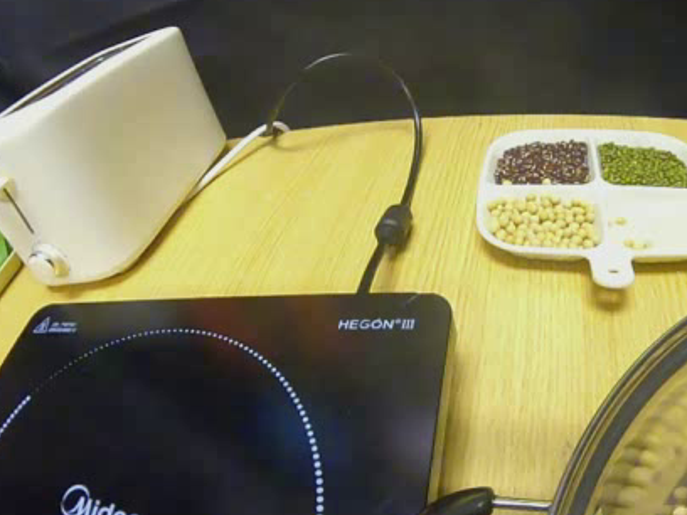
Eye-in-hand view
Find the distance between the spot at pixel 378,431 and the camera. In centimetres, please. Around 17.7 centimetres.
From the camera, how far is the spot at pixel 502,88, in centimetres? Around 49.4 centimetres.
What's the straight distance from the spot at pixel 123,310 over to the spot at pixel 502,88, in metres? Around 0.408 metres.
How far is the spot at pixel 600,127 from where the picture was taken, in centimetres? Around 39.2 centimetres.
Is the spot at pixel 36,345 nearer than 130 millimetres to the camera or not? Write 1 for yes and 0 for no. 0
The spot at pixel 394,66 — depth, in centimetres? Around 50.5 centimetres.
